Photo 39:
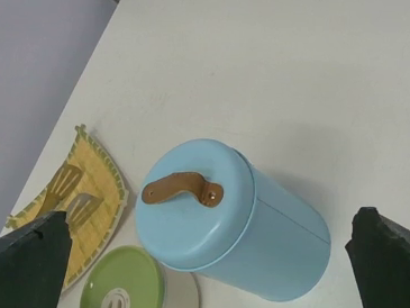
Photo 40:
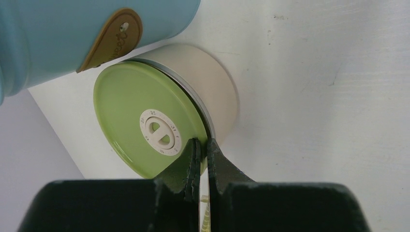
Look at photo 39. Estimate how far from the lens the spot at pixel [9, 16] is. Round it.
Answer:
0.86m.
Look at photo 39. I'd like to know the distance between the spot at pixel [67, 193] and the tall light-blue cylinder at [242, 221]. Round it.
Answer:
0.48m.
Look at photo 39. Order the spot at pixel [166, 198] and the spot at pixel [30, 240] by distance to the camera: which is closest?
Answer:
The spot at pixel [30, 240].
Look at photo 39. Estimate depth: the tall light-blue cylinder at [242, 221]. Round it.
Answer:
0.36m.
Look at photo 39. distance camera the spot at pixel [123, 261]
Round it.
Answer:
0.53m.
